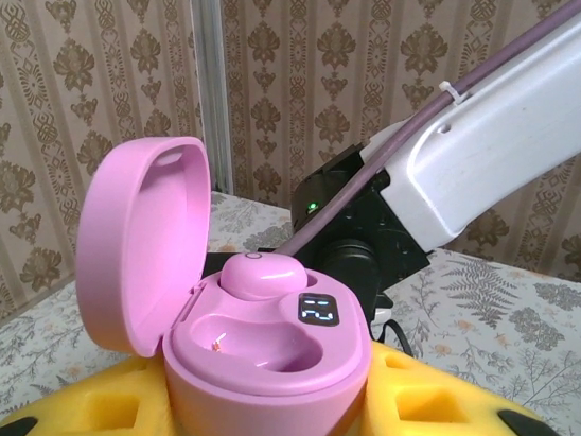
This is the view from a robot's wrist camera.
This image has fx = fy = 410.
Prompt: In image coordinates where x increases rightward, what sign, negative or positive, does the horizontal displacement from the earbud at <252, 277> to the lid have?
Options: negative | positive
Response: negative

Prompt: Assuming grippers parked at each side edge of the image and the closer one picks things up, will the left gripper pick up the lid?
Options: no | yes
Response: yes

